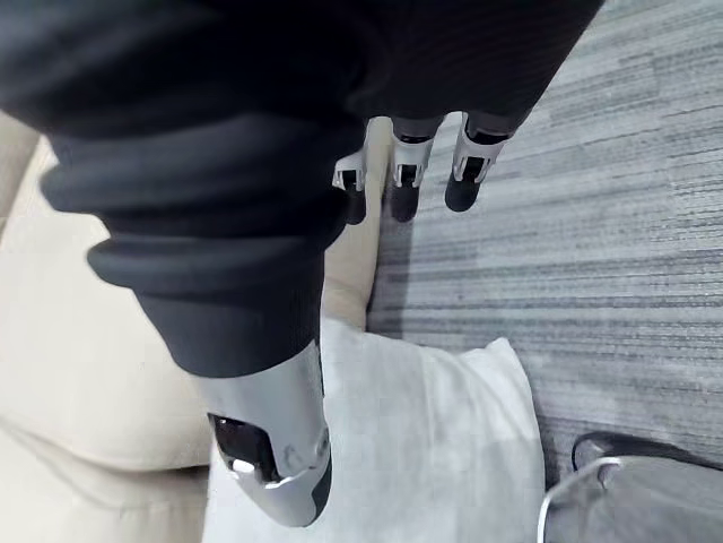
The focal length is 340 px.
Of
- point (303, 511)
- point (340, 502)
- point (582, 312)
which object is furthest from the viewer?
point (582, 312)

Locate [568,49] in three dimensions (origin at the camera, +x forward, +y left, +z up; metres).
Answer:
(0.073, -0.046, 0.050)

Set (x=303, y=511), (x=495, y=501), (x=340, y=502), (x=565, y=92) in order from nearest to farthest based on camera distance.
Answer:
(x=303, y=511), (x=340, y=502), (x=495, y=501), (x=565, y=92)

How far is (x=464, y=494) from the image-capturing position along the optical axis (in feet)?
1.04

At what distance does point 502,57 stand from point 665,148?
571mm

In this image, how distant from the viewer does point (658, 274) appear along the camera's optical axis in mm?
420

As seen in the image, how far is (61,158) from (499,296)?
1.716 ft

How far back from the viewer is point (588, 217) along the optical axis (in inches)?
18.79

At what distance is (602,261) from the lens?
17.79 inches

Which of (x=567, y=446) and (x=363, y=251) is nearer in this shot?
(x=567, y=446)

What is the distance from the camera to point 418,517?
286 millimetres

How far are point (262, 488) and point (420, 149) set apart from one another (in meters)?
0.14

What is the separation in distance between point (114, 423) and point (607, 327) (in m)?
0.53

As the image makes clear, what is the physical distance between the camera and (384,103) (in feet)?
0.25

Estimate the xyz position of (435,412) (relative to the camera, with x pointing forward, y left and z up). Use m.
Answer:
(0.352, -0.086, -0.132)

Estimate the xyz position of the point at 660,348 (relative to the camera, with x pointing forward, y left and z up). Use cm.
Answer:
(39.9, -36.3, -7.6)

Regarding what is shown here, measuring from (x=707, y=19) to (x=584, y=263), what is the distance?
0.42m

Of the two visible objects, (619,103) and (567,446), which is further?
(619,103)

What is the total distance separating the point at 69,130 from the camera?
45 mm

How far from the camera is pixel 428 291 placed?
0.56 m

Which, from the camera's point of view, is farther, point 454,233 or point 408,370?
point 454,233

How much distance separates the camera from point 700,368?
14.80 inches

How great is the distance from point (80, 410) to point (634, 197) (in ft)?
2.17
